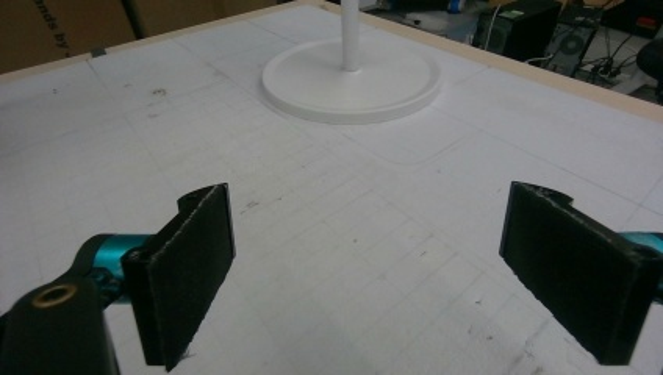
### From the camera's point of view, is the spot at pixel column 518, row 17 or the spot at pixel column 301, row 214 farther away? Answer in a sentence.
Of the spot at pixel column 301, row 214 and the spot at pixel column 518, row 17, the one farther from the camera is the spot at pixel column 518, row 17.

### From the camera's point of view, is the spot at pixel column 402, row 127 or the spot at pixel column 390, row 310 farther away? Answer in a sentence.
Of the spot at pixel column 390, row 310 and the spot at pixel column 402, row 127, the one farther from the camera is the spot at pixel column 402, row 127.

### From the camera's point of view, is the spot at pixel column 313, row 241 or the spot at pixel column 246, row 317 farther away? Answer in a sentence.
Of the spot at pixel column 246, row 317 and the spot at pixel column 313, row 241, the one farther from the camera is the spot at pixel column 313, row 241.

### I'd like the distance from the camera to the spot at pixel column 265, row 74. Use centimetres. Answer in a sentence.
The depth of the spot at pixel column 265, row 74 is 39.5 cm.

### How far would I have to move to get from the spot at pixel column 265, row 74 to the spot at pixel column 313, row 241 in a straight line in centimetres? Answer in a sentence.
As the crow flies, the spot at pixel column 265, row 74 to the spot at pixel column 313, row 241 is 24.8 cm.

